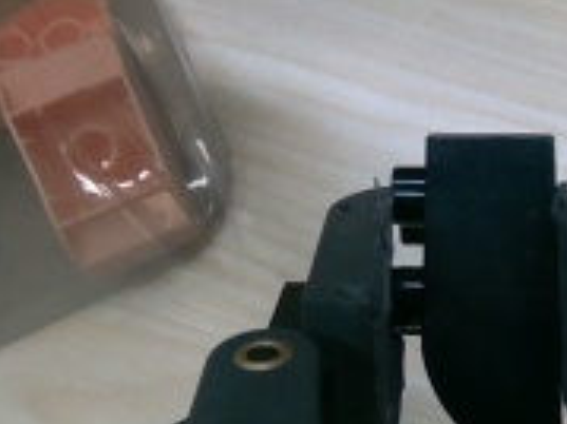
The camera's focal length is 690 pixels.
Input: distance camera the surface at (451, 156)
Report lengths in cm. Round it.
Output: 10 centimeters.
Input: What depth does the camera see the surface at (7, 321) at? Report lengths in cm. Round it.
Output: 22 centimeters.
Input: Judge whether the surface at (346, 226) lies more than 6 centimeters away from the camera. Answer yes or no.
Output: Yes.
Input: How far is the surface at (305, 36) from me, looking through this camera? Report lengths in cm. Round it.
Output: 24 centimeters.
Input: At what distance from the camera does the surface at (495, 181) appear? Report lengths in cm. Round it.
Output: 10 centimeters.
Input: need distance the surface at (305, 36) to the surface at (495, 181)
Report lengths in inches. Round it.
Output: 6 inches.
